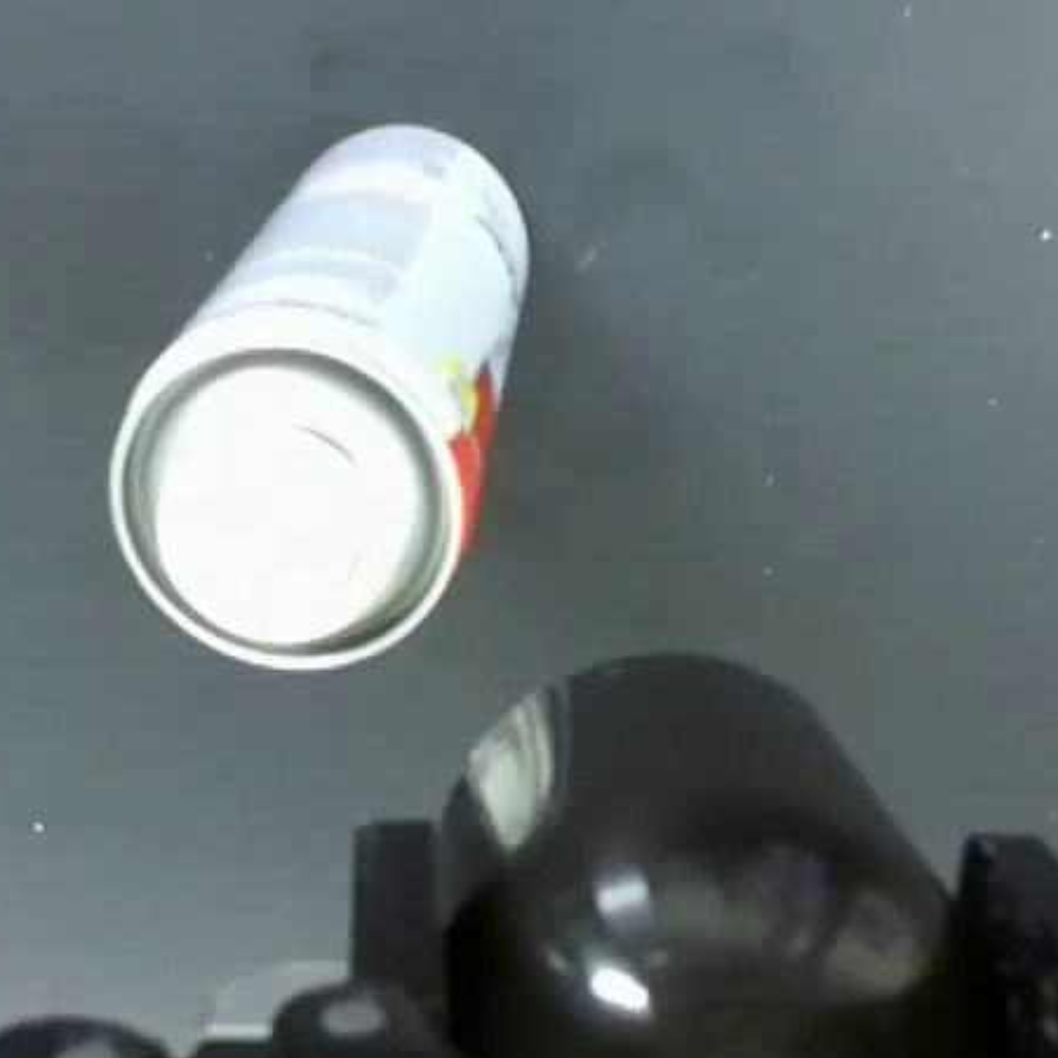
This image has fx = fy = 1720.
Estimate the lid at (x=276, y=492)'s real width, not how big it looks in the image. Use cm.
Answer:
4.1 cm
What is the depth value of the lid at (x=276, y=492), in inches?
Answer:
9.6 in
